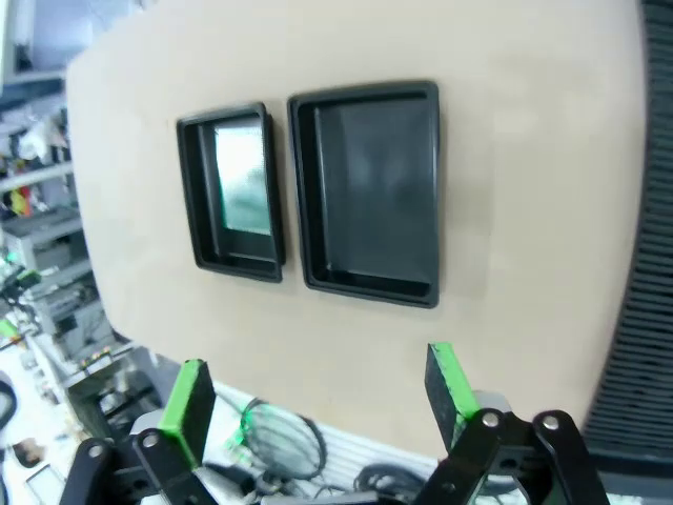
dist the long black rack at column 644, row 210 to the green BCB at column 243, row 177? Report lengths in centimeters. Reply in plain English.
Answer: The Euclidean distance from the long black rack at column 644, row 210 to the green BCB at column 243, row 177 measures 39.6cm.
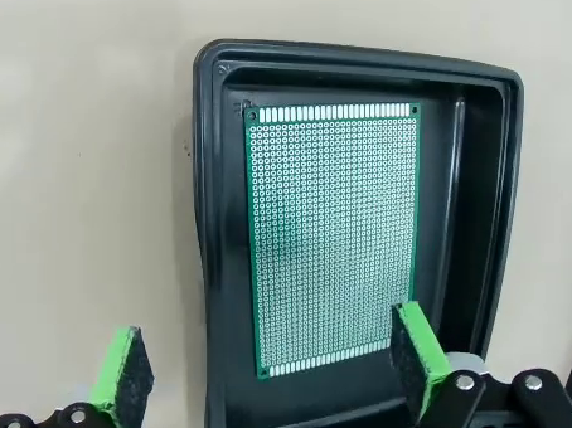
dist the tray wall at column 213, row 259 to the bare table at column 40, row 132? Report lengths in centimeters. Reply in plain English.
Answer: The Euclidean distance from the tray wall at column 213, row 259 to the bare table at column 40, row 132 measures 7.6cm.
